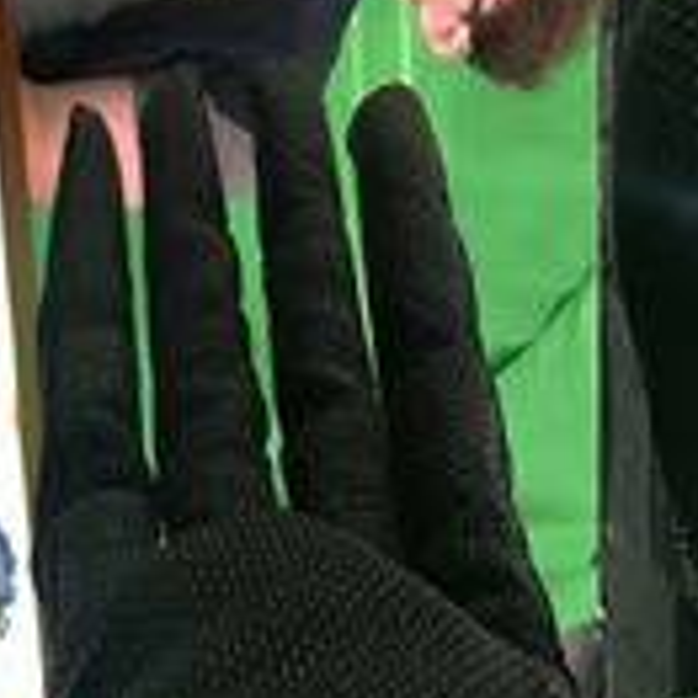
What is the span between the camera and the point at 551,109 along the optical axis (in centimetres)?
152.3

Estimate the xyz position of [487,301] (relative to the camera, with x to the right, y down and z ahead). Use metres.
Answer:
(0.340, -0.071, 1.548)

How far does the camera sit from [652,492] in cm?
266.6

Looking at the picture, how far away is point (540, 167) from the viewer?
1.53 metres

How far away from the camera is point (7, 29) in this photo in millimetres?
421

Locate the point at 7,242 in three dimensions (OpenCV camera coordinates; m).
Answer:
(-0.246, -0.043, 0.407)

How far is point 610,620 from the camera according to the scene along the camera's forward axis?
3181mm

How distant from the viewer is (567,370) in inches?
61.86

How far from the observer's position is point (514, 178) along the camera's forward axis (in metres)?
1.53

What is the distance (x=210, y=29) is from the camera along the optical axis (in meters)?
0.61

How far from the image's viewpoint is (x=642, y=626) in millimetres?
2951
